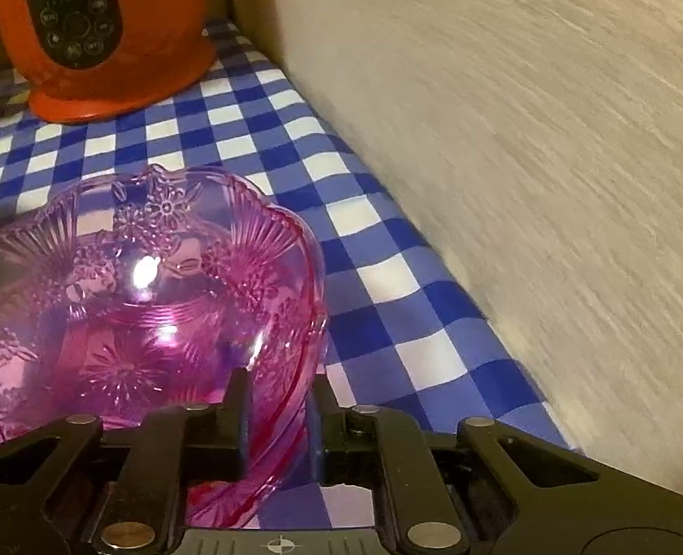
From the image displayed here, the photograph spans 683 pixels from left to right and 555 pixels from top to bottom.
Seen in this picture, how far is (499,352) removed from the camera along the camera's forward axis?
0.811ft

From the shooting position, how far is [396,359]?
0.812 feet

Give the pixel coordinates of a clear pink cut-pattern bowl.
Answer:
[142,307]

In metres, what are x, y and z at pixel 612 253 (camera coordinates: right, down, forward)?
(0.100, -0.008, 0.175)

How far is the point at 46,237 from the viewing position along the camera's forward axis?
0.696 ft

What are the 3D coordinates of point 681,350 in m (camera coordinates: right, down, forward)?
(0.118, 0.025, 0.151)

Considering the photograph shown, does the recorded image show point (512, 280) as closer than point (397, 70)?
Yes

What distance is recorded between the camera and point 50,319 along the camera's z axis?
20.8 centimetres

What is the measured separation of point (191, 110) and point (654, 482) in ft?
1.397

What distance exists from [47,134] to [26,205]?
0.363 feet

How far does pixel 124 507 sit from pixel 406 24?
266 mm

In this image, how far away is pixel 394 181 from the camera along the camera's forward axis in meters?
0.336

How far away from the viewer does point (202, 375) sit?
20.1 cm

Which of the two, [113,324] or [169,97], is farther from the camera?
[169,97]

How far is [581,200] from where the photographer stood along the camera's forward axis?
0.184 meters

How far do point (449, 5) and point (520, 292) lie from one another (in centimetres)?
13.8

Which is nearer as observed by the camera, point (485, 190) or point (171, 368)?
point (171, 368)

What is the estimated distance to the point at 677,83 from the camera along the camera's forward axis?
0.124 m
